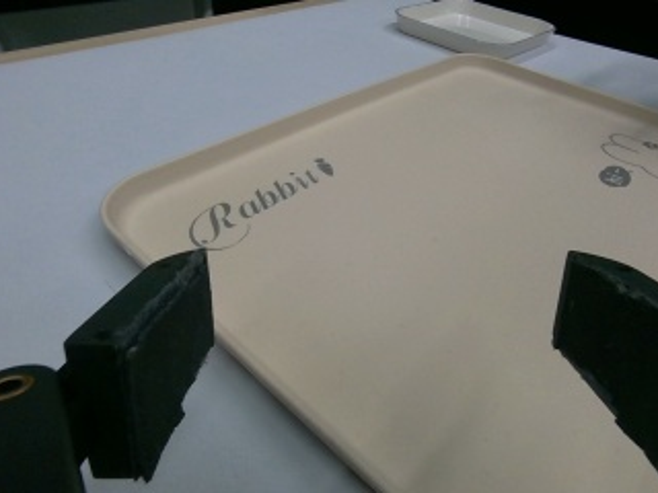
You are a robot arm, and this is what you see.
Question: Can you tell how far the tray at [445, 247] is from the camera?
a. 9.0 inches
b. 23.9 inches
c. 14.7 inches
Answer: a.

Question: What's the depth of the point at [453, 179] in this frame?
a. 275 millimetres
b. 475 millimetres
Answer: a.

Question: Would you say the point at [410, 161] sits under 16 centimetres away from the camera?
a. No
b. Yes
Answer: a.

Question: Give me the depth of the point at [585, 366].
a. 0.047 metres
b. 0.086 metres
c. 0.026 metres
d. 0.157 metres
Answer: b.

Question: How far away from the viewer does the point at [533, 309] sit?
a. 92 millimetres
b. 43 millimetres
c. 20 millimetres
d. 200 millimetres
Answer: d.

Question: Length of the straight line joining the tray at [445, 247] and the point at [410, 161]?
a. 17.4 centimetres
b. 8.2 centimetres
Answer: b.

